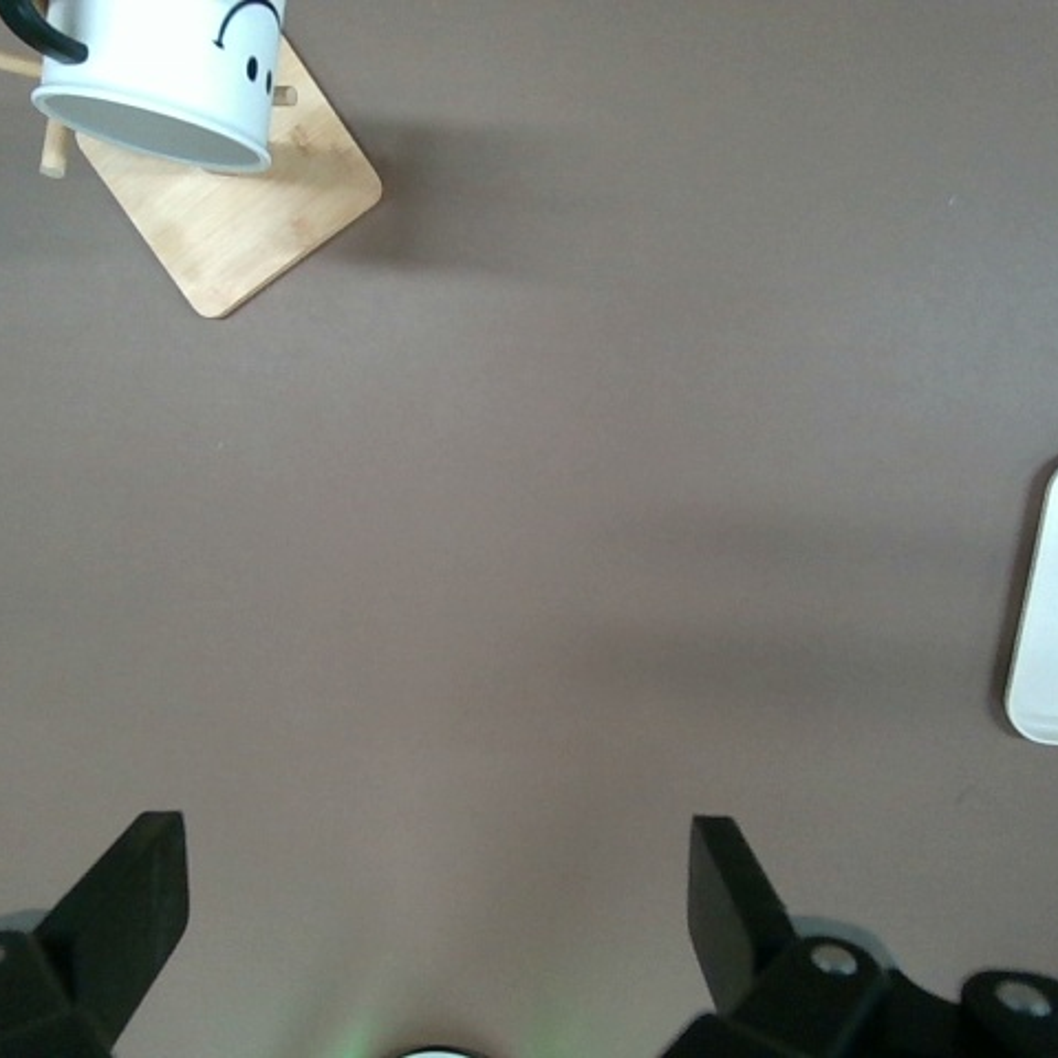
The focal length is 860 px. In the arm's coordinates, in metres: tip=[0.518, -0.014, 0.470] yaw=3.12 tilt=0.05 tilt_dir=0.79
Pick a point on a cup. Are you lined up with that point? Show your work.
Cup: pixel (168, 78)
Spot straight below the gripper: (502, 541)
Offset right in the picture: about -0.116 m
Offset up in the picture: about 0.218 m
Picture right, in the arm's axes = (cos(yaw), sin(yaw)) = (cos(3.12), sin(3.12)) = (-1.000, 0.022)
Picture up, in the arm's axes = (-sin(yaw), cos(yaw)) = (-0.022, -1.000)
Move = offset right * picture right + offset up * picture up = -0.116 * (-1.000, 0.022) + 0.218 * (-0.022, -1.000) = (0.111, -0.221) m
New position = tip + move = (0.518, -0.014) + (0.111, -0.221) = (0.629, -0.235) m
Distance to move = sqrt(0.111^2 + (-0.221)^2) = 0.247 m
Lined up (within 0.02 m)? 0.247 >= 0.02, so no
